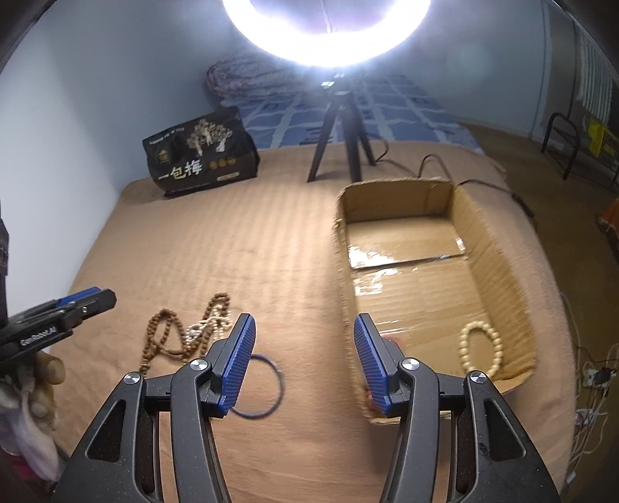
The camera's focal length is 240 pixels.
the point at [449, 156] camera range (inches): 15.9
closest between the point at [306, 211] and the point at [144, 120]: point at [306, 211]
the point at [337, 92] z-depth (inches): 10.5
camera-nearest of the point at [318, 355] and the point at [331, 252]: point at [318, 355]
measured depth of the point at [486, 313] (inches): 8.1
